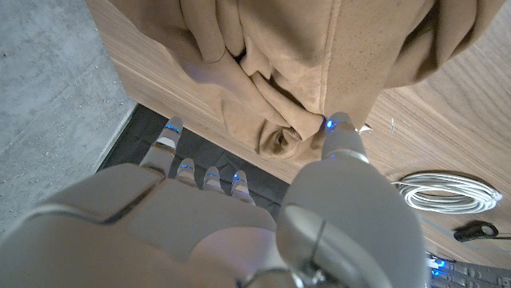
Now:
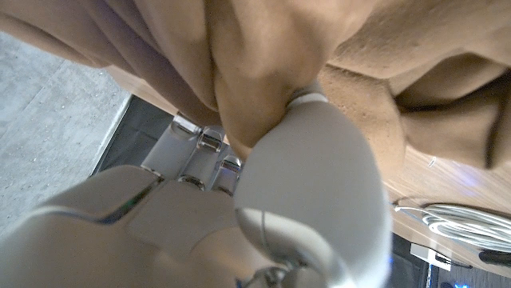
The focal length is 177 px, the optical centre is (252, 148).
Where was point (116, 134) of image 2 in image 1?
[117, 143]
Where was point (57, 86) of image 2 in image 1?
[79, 86]
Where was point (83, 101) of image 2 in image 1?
[96, 104]
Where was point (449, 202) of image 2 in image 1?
[415, 172]
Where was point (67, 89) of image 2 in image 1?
[87, 90]
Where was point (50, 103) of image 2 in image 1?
[71, 101]
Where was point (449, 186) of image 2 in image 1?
[410, 150]
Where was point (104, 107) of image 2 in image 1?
[111, 114]
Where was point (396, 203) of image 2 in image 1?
hidden
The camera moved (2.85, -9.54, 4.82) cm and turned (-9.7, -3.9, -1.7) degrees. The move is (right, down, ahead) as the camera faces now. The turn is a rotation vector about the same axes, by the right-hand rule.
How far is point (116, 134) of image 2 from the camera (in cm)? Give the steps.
Match in image 1: (117, 143)
Lens distortion: small
Without the rotation = (117, 143) rotated by (9.7, 3.9, 1.7) degrees = (133, 110)
Parallax in y = 110 - 134 = -24 px
Pixels from centre = 110 - 148 = -38 px
Depth = (focal length * move down - pixels from centre * move ahead) / parallax = (177 * (-9.54) - (-38) * 4.82) / (-24) = (-1688.58 - (-183.16)) / (-24) = -1505.42 / (-24) = 62.7 cm
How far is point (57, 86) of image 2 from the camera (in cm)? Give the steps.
Match in image 1: (79, 86)
Lens distortion: small, but non-square pixels can throw off triangulation
Estimated depth: about 36.1 cm
